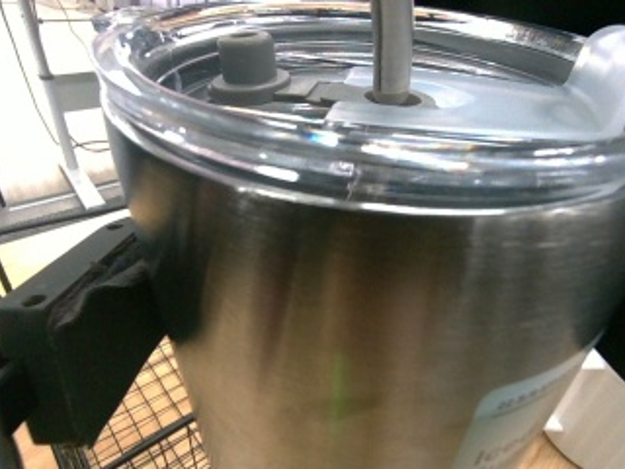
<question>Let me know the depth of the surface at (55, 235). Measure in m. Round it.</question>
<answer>~0.4 meters</answer>
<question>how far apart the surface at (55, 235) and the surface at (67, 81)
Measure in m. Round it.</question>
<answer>~1.5 meters</answer>
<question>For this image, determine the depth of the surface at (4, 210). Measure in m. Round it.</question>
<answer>~1.6 meters</answer>
